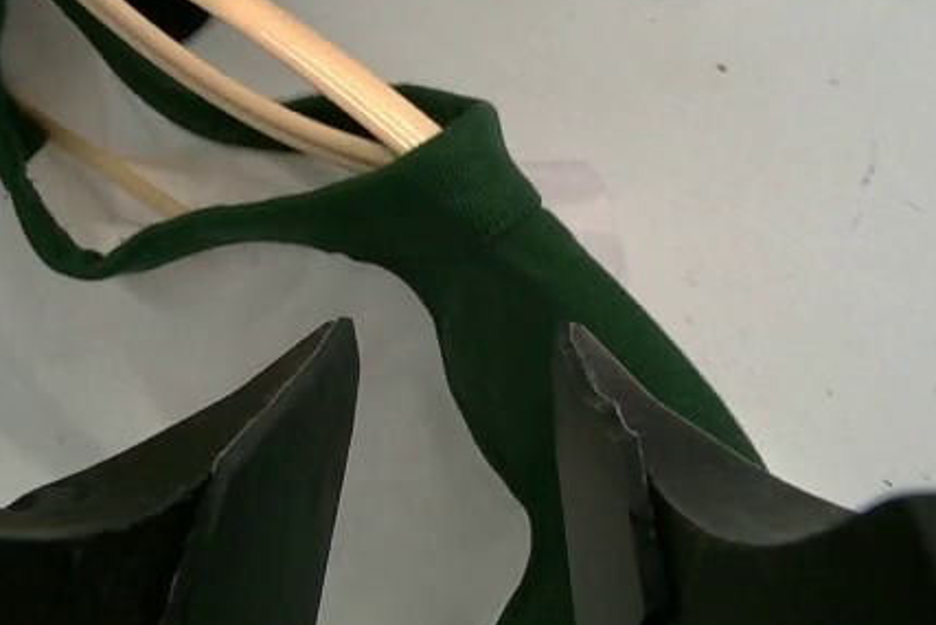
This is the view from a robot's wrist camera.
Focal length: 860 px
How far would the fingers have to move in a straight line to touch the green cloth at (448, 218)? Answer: 3.7 cm
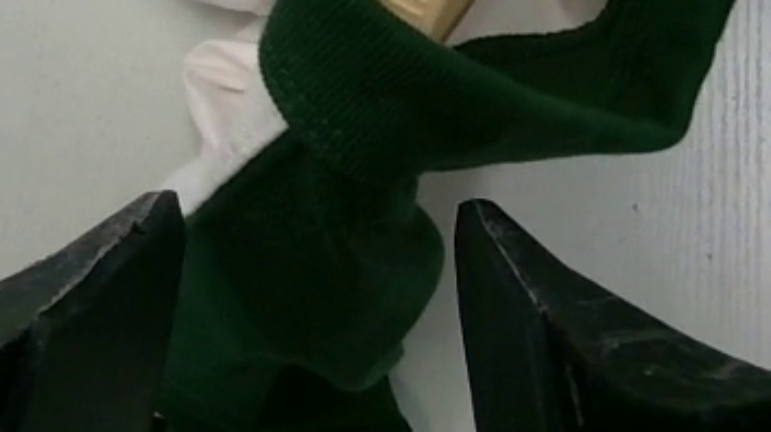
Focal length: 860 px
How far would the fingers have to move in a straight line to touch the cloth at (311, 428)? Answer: 24.0 cm
